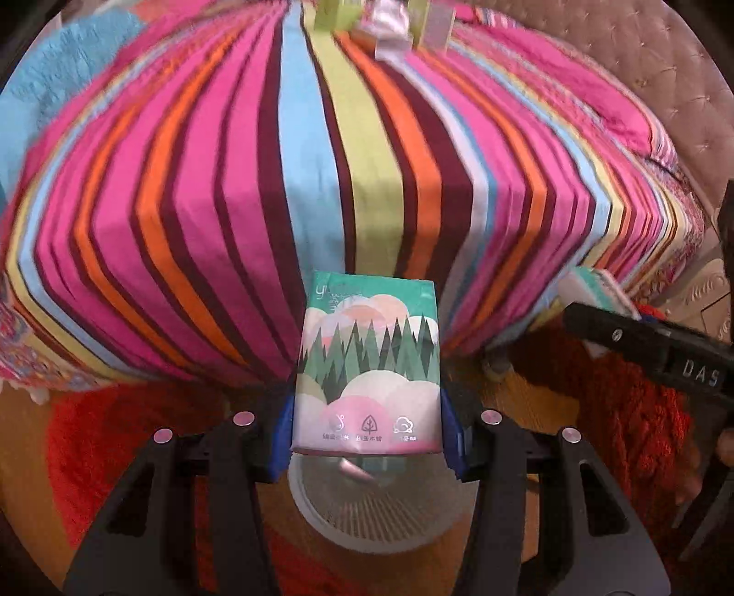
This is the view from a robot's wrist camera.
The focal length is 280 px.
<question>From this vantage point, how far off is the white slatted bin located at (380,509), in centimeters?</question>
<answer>35.9</answer>
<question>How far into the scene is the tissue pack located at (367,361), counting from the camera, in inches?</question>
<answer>3.7</answer>
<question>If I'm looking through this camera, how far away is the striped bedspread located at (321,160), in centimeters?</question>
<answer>14.7</answer>
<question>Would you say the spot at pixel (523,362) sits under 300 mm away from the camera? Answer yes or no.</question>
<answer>No.</answer>
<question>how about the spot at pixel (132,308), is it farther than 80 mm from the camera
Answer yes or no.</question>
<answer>Yes.</answer>
